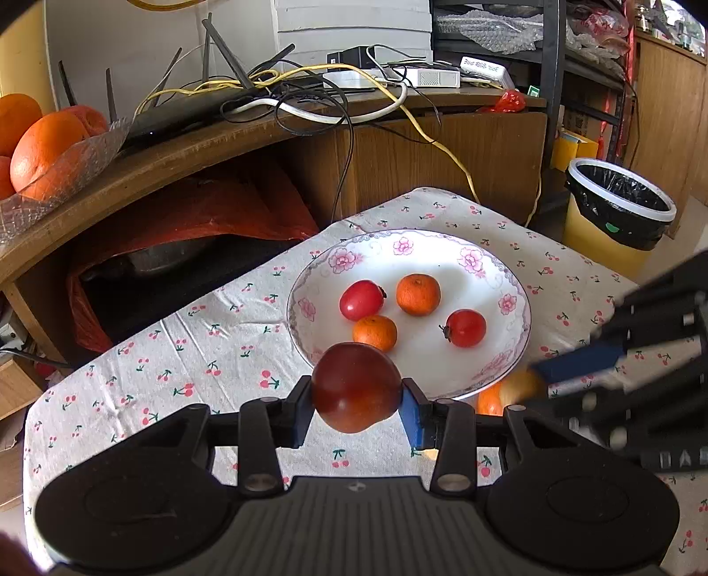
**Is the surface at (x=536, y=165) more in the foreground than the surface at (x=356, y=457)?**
nope

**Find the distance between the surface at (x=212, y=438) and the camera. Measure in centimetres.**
8.4

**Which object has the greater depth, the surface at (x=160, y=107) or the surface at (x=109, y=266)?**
surface at (x=160, y=107)

